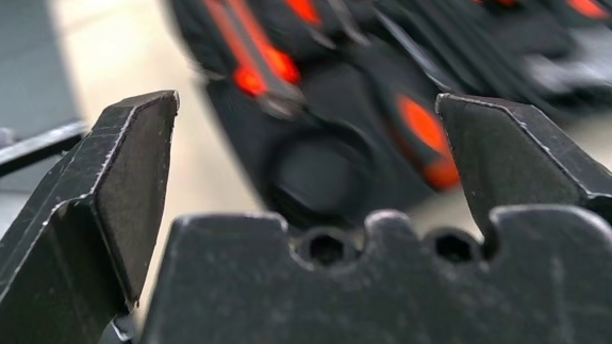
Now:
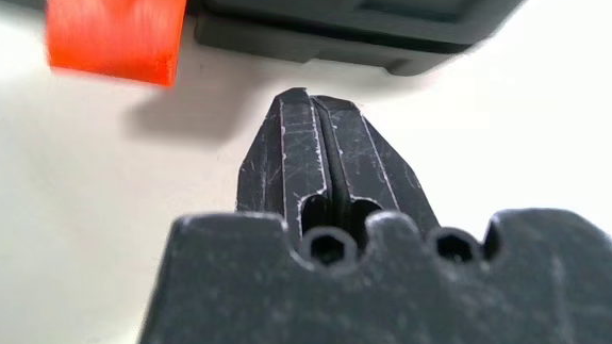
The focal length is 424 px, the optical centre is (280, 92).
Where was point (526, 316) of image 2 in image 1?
on the gripper
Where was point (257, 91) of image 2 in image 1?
hidden
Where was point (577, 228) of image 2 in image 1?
on the gripper
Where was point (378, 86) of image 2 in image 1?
hidden
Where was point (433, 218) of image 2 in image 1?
on the gripper
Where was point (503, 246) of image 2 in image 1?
on the gripper
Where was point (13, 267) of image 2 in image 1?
out of view
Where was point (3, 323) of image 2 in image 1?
out of view
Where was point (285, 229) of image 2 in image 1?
on the gripper
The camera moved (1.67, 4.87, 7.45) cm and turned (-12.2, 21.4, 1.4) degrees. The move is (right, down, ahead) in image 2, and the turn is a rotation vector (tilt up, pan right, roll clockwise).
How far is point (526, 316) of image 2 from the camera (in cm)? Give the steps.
In image 1: it moves with the camera, so can't triangulate
Estimated depth ≈ 4.2 cm
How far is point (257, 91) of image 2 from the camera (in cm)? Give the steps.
In image 1: hidden, so can't triangulate
Estimated depth ≈ 13.8 cm
